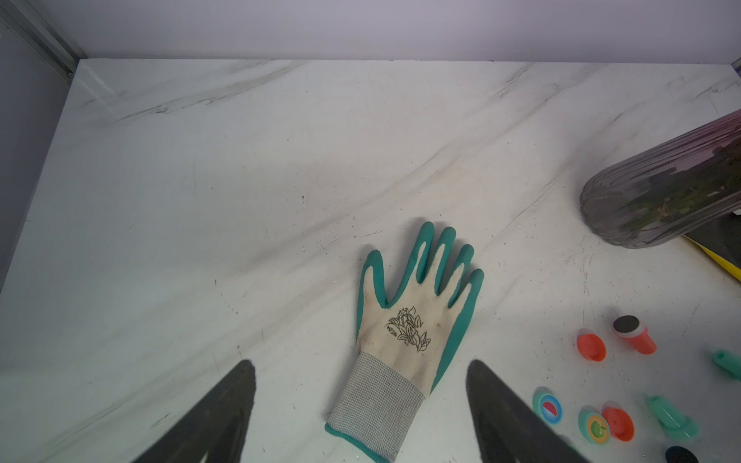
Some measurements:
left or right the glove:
right
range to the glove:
10.6 inches
